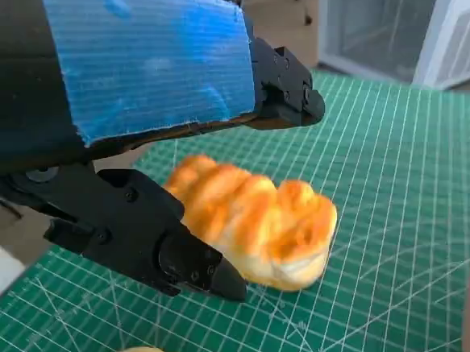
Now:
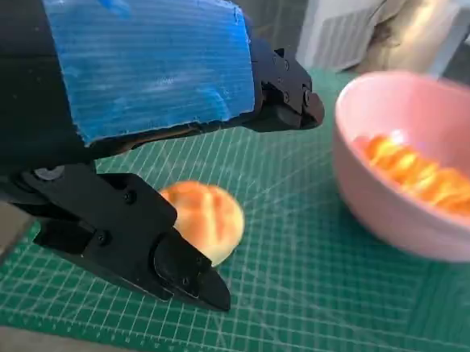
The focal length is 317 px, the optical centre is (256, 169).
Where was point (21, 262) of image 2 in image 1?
out of view
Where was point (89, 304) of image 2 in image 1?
out of view
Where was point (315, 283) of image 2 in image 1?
out of view
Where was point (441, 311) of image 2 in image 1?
out of view
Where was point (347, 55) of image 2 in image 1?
out of view
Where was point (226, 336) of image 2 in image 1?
out of view
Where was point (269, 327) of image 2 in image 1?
out of view
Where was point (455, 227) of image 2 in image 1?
out of view
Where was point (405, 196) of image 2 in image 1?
out of view
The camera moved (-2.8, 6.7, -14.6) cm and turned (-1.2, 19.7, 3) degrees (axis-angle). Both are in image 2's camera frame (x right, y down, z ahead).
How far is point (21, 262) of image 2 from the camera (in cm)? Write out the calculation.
In image 1: out of view, so can't triangulate
Depth by eye ~ 22.7 cm
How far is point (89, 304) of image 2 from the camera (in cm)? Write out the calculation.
In image 1: out of view, so can't triangulate
Depth by eye ~ 21.3 cm
